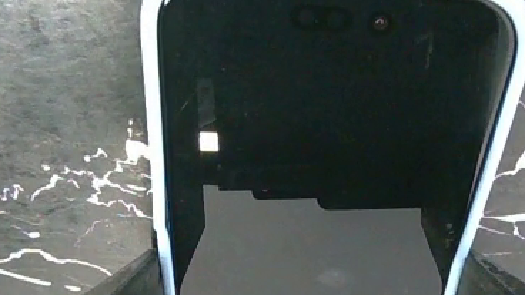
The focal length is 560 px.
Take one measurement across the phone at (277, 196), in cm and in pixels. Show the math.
Real span ≈ 7.5 cm
Edge pixels: (153, 191), (482, 206)
Apparent span = √((482 − 153)² + (206 − 191)²) = 329 px
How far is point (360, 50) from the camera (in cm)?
10.8
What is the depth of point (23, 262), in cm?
15.0
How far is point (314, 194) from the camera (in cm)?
12.8
